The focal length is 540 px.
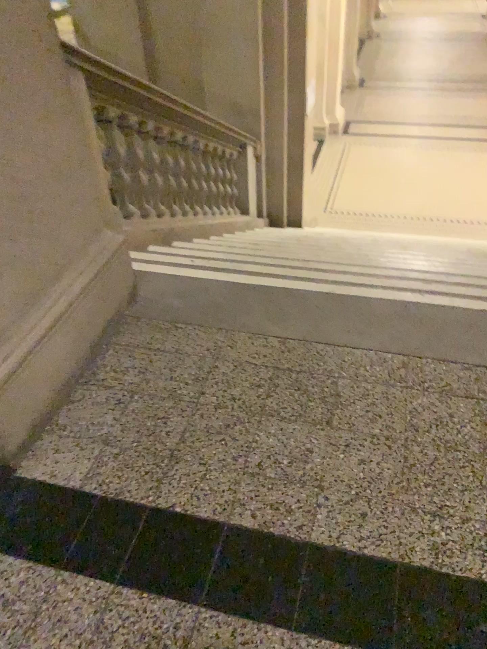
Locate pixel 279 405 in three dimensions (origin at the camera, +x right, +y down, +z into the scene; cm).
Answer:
(11, 26, 160)

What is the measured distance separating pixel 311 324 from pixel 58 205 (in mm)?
913

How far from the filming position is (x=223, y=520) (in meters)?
1.32

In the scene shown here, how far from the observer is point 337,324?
188 cm

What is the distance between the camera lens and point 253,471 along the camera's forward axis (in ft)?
4.66

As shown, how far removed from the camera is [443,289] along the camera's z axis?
235 cm

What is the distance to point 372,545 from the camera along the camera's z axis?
1.25m

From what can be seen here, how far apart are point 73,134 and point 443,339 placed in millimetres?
1337

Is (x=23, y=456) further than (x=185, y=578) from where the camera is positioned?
Yes

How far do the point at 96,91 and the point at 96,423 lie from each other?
1.61 m

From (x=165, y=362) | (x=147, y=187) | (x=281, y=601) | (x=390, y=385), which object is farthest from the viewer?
(x=147, y=187)

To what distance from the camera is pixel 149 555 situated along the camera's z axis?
49.4 inches

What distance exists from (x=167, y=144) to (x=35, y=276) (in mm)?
2200

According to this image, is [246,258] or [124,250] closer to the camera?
[124,250]

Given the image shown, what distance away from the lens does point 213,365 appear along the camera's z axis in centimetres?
176

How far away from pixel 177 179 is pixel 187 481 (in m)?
2.62

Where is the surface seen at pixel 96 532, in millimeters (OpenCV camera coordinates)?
(-356, 523, 1310)

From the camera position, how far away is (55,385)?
1603 mm

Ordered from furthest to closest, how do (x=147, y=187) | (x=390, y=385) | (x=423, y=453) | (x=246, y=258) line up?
(x=147, y=187), (x=246, y=258), (x=390, y=385), (x=423, y=453)

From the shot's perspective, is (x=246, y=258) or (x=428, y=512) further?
(x=246, y=258)

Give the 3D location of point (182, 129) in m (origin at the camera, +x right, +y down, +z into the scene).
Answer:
(-0.40, -1.26, 3.61)

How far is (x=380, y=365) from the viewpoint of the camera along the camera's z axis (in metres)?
1.73

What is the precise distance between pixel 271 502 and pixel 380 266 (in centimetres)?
172
